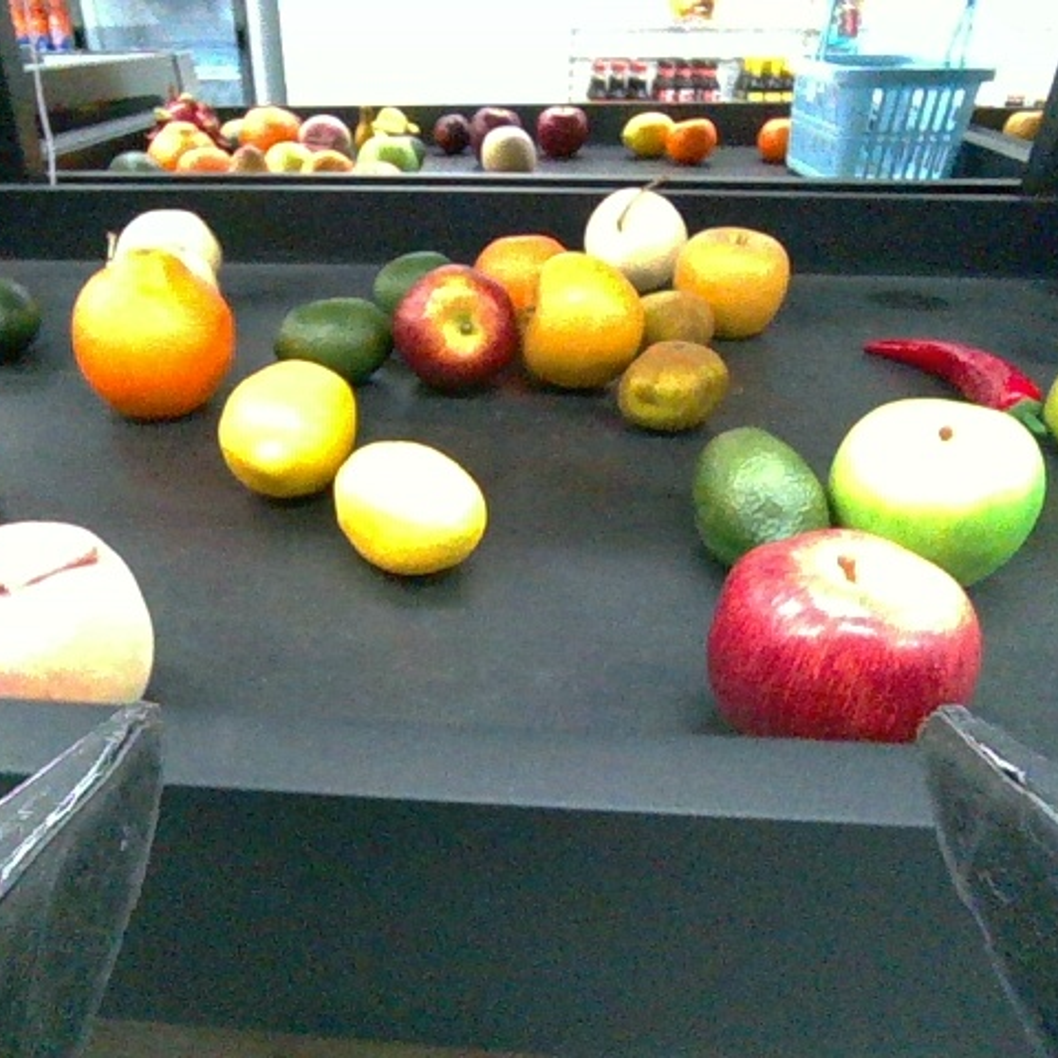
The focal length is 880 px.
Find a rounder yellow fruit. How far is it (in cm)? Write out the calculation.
Location: (289, 426)
Edge pixels: (219, 429), (355, 429)
Size in pixels = 355 - 219 = 136 px
True size ~ 7.1 cm
Distance from the camera = focal length * true size / size in pixels = 880 * 7.1 / 136 = 45.9 cm
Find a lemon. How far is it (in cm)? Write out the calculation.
Location: (413, 503)
Edge pixels: (336, 509), (488, 509)
Size in pixels = 488 - 336 = 152 px
True size ~ 7.0 cm
Distance from the camera = focal length * true size / size in pixels = 880 * 7.0 / 152 = 40.5 cm
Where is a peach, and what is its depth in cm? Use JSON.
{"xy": [29, 616], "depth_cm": 27.3}
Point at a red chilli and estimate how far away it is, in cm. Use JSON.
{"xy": [948, 371], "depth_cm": 59.5}
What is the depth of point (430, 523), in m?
0.386
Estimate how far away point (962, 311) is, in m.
0.744
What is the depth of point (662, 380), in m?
0.530
